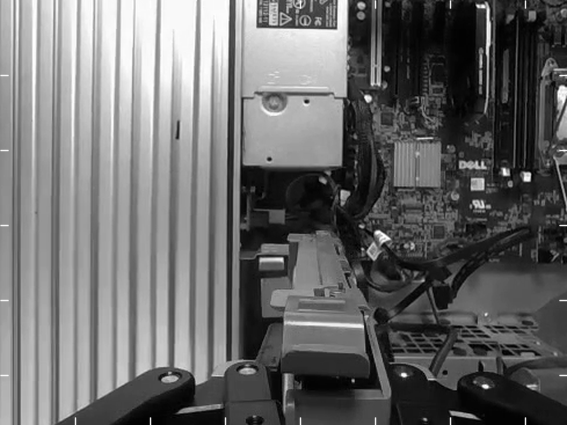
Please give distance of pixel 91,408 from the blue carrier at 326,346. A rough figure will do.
approx. 5 cm
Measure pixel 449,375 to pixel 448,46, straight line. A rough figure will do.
approx. 29 cm
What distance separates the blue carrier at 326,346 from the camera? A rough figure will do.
approx. 10 cm
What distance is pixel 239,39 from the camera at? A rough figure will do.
approx. 28 cm
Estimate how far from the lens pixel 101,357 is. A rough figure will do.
approx. 46 cm
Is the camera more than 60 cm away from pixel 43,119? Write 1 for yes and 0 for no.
0
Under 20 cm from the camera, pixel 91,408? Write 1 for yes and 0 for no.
1
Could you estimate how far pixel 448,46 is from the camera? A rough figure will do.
approx. 42 cm
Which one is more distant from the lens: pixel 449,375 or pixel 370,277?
pixel 370,277
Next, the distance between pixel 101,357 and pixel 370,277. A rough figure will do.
approx. 28 cm
